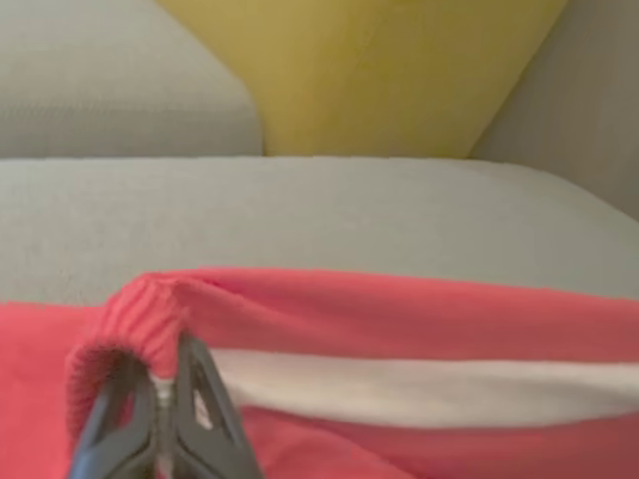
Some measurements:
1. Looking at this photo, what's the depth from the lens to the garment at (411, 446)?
The garment at (411, 446) sits 137 mm from the camera.
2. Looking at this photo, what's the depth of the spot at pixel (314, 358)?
The spot at pixel (314, 358) sits 125 mm from the camera.
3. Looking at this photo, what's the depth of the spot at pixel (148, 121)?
The spot at pixel (148, 121) sits 589 mm from the camera.
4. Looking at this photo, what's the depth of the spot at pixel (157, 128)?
The spot at pixel (157, 128) sits 597 mm from the camera.
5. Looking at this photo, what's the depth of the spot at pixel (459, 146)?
The spot at pixel (459, 146) sits 878 mm from the camera.
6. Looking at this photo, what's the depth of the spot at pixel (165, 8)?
The spot at pixel (165, 8) sits 894 mm from the camera.
